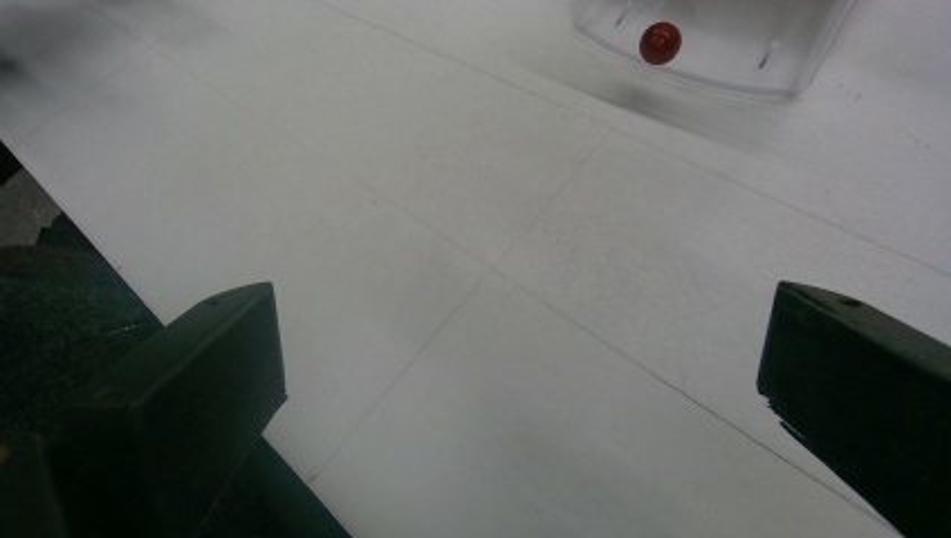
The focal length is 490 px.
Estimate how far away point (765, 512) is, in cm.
15.1
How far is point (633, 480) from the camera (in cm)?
16.2
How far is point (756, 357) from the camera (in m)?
0.172
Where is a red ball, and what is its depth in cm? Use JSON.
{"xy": [662, 39], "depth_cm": 20.7}
